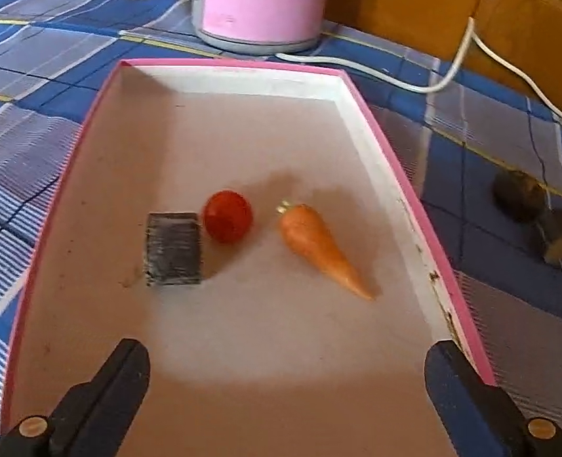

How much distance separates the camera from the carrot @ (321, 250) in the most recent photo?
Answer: approximately 0.197 meters
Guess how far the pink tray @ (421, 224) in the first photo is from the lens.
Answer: approximately 0.204 meters
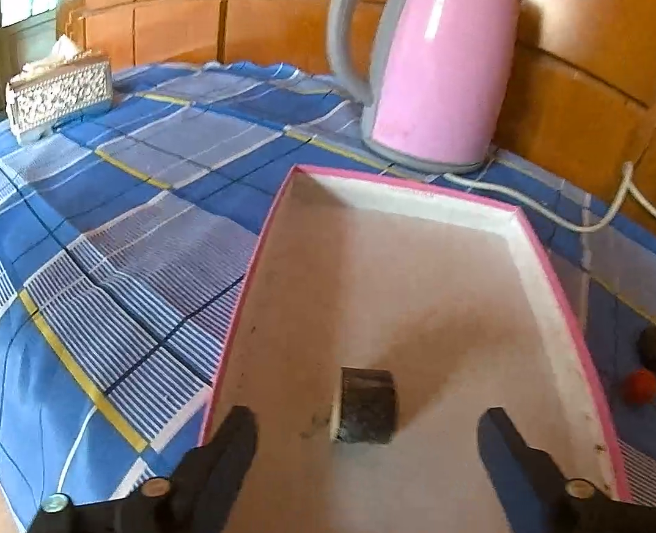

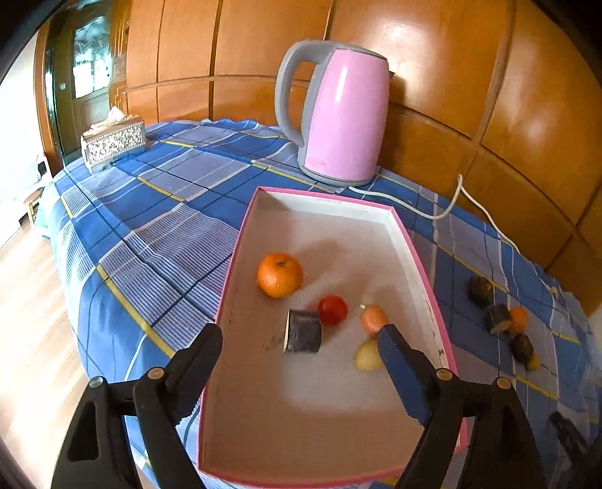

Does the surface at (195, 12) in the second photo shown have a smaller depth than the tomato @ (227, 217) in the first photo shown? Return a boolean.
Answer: false
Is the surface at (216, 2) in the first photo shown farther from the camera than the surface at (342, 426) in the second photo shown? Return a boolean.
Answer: true
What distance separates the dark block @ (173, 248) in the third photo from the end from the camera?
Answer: approximately 0.167 meters
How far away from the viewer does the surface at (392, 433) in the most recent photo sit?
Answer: approximately 0.131 meters
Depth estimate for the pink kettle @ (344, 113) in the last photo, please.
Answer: approximately 0.290 meters
